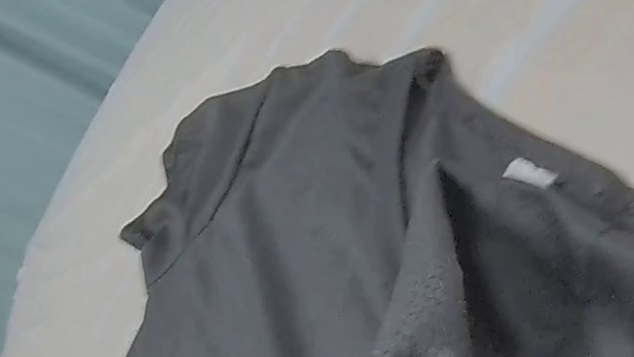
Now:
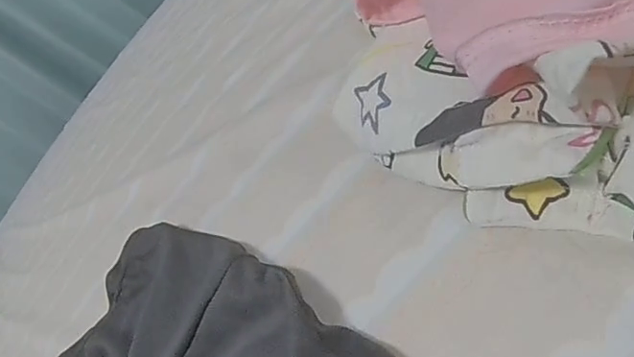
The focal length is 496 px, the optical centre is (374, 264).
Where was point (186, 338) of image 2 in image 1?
[244, 148]
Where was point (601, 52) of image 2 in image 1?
out of view
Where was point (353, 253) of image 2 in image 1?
[379, 28]
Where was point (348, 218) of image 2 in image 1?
[371, 11]
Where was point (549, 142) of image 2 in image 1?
out of view
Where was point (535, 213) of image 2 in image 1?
out of view
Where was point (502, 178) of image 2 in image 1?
out of view
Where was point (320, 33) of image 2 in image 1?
out of view
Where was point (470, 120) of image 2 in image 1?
out of view
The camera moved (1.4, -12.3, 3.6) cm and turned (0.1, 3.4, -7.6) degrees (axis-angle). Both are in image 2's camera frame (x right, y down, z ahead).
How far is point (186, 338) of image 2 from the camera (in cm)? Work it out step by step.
In image 1: (244, 148)
Lens distortion: too large to triangulate
Depth: about 25.9 cm
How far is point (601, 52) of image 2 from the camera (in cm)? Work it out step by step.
In image 1: out of view, so can't triangulate
Depth: about 11.1 cm
